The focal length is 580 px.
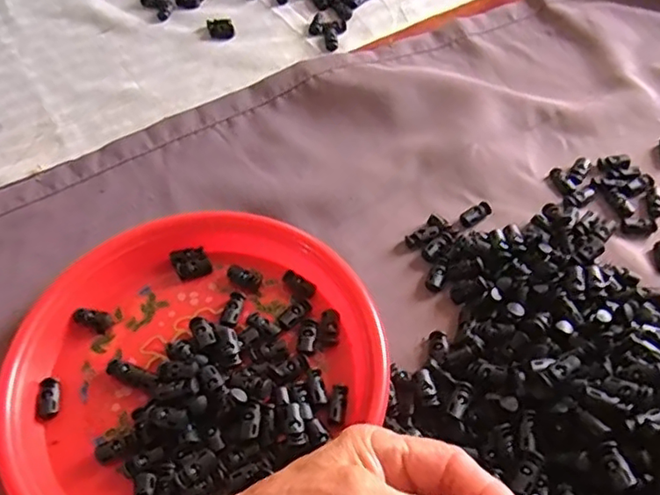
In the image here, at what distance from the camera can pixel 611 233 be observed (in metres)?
0.481

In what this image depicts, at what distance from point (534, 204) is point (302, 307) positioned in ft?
0.745

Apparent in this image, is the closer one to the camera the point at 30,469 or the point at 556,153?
the point at 30,469

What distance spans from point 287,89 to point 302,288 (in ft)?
0.753

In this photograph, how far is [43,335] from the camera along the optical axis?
42.2 centimetres

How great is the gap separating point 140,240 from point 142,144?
0.130 meters

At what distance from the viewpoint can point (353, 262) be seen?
479 millimetres

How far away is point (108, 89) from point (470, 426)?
1.593 feet

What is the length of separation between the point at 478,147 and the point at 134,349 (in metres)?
0.343

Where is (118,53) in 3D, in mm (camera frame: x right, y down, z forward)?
(-231, -212, 636)

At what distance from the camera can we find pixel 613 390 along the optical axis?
1.173 feet

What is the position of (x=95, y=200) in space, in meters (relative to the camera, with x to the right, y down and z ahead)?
(-0.206, -0.041, 0.512)

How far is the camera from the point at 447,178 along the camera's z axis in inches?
20.40

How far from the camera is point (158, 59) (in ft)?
2.070

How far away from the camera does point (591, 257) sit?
454 mm

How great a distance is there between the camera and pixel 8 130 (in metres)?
0.576

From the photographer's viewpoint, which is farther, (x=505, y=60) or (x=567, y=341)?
(x=505, y=60)

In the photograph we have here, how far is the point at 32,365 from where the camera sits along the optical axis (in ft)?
1.349

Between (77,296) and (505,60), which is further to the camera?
(505,60)

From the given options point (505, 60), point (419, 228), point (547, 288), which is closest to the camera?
point (547, 288)

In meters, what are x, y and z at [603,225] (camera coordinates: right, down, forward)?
(0.226, -0.018, 0.482)

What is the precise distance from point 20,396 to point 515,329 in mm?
346

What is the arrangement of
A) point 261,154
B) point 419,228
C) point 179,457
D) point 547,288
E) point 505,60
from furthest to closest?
point 505,60 → point 261,154 → point 419,228 → point 547,288 → point 179,457
